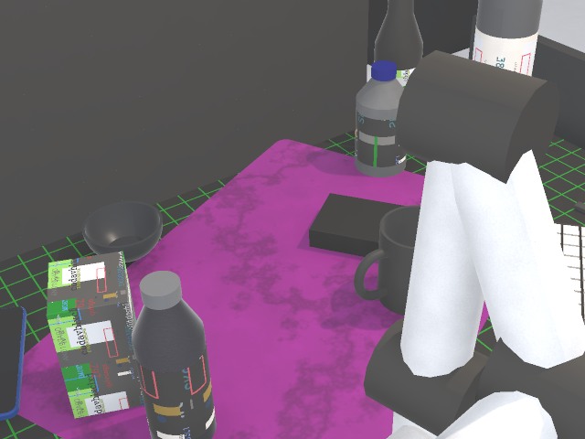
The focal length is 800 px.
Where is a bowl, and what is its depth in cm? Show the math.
Location: (123, 229)
Edge pixels: (82, 231), (161, 231)
Size in pixels = 161 − 82 = 79 px
Actual size ≈ 8.8 cm
Depth = focal length × actual size / size in pixels = 800 × 8.8 / 79 = 89.1 cm
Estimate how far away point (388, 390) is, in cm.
48.4
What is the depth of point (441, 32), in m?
3.190
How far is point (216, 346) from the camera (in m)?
0.769
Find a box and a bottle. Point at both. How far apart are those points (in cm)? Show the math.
Box: pixel (94, 332), depth ≈ 65.1 cm
Bottle: pixel (173, 362), depth ≈ 60.5 cm
Gap across the image ≈ 7.2 cm
Depth gap = 65.1 − 60.5 = 4.6 cm
Straight-line distance = √(gap across the image² + depth gap²) = √(7.2² + 4.6²) = 8.5 cm
